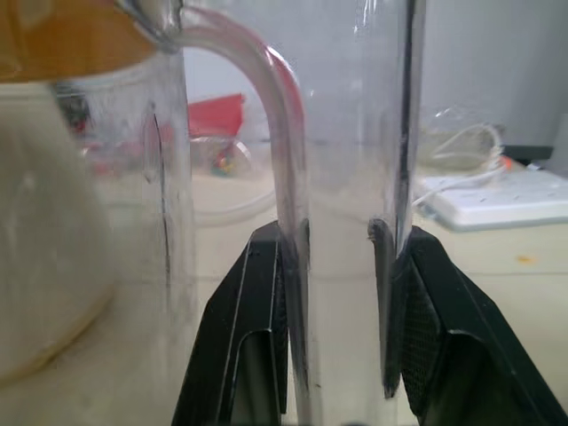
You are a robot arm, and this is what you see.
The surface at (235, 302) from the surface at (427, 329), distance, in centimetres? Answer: Straight line: 3.5 cm.
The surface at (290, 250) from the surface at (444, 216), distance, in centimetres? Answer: Straight line: 33.6 cm.
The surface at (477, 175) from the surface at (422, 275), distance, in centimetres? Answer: Straight line: 41.4 cm.
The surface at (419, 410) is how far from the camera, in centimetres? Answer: Roughly 6.1 cm from the viewpoint.
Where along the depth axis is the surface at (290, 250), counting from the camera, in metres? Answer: Estimated at 0.070 m.
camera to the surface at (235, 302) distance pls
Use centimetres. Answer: 6.3 cm from the camera.
